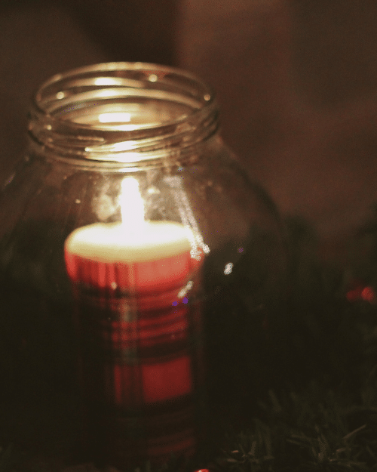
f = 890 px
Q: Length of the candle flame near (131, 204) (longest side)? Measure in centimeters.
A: 2.6 centimeters.
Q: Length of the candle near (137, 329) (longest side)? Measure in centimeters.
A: 13.7 centimeters.
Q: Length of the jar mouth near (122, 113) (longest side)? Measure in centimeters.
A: 10.4 centimeters.
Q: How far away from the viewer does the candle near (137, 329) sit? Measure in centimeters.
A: 42.9 centimeters.
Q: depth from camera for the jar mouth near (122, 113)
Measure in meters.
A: 0.513 meters.
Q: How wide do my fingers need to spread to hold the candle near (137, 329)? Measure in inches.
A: 2.3 inches.
